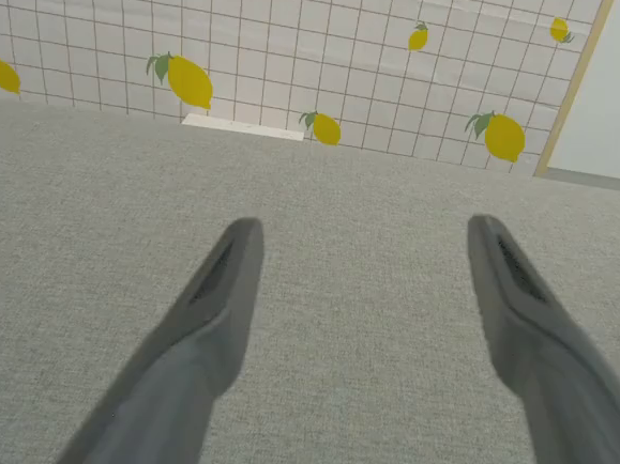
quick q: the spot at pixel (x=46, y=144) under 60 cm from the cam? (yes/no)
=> yes
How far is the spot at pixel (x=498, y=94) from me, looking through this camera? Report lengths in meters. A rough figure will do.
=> 0.91 m
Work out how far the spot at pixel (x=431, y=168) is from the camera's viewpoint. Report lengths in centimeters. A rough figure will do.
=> 44 cm
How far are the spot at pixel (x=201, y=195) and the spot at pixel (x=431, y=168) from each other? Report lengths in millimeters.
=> 197 mm
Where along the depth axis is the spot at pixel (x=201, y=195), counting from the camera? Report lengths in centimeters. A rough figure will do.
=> 36 cm
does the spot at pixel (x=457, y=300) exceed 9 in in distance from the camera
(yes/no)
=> yes
